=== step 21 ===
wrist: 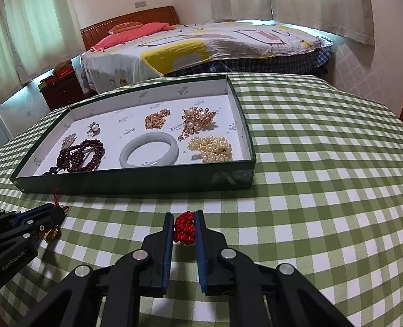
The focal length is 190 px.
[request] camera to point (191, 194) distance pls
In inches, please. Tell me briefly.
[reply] Looking through the camera, point (191, 194) is about 7 inches away.
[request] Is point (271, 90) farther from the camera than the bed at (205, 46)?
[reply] No
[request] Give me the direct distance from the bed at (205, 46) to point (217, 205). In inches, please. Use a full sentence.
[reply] As the crow flies, the bed at (205, 46) to point (217, 205) is 22 inches.
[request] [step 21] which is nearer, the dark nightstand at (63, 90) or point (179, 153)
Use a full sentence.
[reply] Of the dark nightstand at (63, 90) and point (179, 153), the shallower in depth is point (179, 153).
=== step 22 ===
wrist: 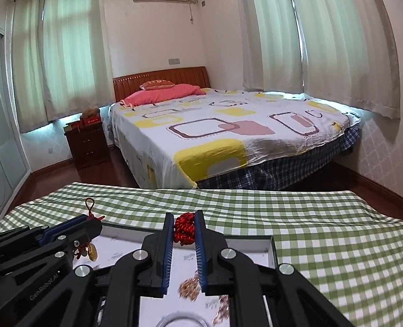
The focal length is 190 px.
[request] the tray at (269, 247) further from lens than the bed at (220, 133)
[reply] No
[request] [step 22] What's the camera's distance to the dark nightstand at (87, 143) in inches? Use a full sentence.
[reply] The dark nightstand at (87, 143) lies at roughly 72 inches from the camera.
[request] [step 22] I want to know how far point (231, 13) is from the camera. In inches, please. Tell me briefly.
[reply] Along the camera's viewing axis, point (231, 13) is 70 inches out.
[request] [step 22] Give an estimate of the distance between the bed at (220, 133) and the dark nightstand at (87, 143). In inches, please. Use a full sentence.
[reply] Measured in 3D, the distance from the bed at (220, 133) to the dark nightstand at (87, 143) is 71 inches.
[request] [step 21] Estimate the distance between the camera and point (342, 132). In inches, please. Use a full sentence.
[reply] Seen from the camera, point (342, 132) lies at a depth of 8 inches.
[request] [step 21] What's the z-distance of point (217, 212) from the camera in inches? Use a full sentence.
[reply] The distance between the camera and point (217, 212) comes out to 6 inches.
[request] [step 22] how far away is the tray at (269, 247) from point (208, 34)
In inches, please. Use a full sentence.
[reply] The straight-line distance between point (208, 34) and the tray at (269, 247) is 113 inches.
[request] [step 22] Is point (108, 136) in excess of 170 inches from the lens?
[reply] No
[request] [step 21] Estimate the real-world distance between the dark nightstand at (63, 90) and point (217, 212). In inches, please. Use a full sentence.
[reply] Point (217, 212) lies at a distance from the dark nightstand at (63, 90) of about 88 inches.
